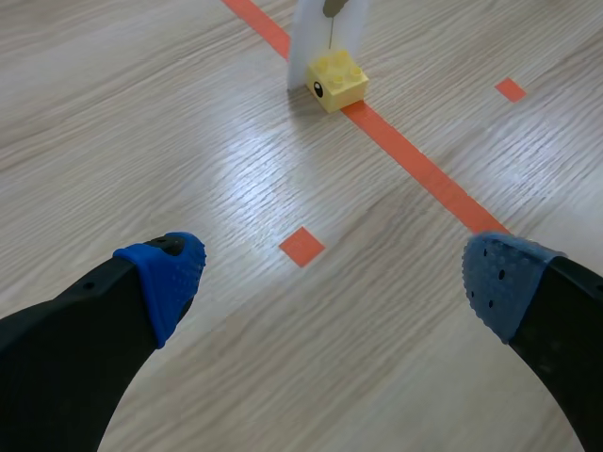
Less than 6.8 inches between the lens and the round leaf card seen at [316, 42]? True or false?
false

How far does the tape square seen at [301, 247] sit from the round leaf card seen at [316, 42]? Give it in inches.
5.3

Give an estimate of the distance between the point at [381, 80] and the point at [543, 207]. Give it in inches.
5.8

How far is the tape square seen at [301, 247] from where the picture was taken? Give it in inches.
8.9

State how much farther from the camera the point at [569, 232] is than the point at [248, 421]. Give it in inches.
2.1

